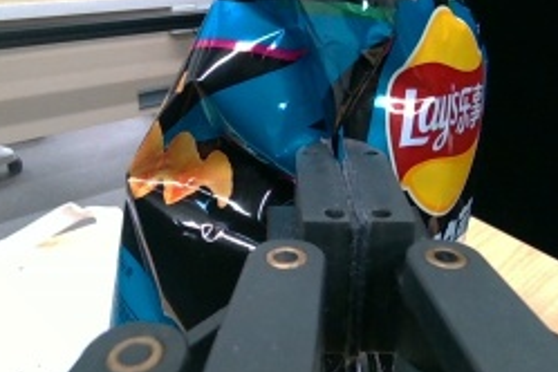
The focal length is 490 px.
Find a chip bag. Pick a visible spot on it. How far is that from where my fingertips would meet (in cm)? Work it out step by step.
Where the fingertips would meet: at (329, 180), depth ≈ 11.2 cm
Chip bag: at (335, 57), depth ≈ 12.0 cm
Forward = object depth - fingertip depth = 12.0 - 11.2 = 0.8 cm
Right of the fingertips ≈ 0.2 cm
Down from the fingertips ≈ -3.0 cm
Distance = √(forward² + right² + down²) = √(0.8² + 0.2² + (-3.0)²) = 3.1 cm
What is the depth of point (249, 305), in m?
0.062
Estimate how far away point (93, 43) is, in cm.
143.6
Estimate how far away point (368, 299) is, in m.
0.083
